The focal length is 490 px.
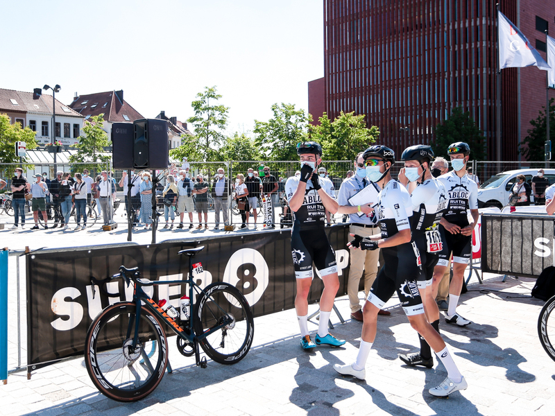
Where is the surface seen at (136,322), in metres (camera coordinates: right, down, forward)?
(-1.14, 0.92, 3.98)

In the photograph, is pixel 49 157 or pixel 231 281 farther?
pixel 49 157

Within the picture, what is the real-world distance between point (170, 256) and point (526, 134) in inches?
2397

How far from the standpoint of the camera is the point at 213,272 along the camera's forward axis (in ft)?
16.9

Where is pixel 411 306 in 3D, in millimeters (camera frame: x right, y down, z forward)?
(1092, 798, 4004)

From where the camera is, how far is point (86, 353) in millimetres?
3730

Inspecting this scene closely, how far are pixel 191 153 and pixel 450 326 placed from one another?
28919mm

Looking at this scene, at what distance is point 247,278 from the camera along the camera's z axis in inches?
215

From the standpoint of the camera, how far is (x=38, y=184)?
17.7m

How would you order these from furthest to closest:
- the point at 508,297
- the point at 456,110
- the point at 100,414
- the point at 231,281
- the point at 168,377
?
the point at 456,110 → the point at 508,297 → the point at 231,281 → the point at 168,377 → the point at 100,414

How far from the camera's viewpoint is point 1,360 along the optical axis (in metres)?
4.05

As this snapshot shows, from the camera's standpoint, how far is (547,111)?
128ft

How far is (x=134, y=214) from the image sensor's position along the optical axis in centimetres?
1772

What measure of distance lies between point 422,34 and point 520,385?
61750 mm

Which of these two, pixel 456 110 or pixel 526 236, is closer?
pixel 526 236

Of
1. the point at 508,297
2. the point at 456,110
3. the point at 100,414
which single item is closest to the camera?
the point at 100,414

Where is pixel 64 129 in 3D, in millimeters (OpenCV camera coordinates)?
(-33228, -12305, 76938)

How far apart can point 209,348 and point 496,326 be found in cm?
359

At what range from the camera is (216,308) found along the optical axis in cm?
469

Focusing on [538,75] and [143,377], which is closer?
[143,377]

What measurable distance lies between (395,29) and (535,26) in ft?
52.4

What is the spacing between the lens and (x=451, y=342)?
17.6 ft

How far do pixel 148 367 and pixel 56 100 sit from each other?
83.4 metres
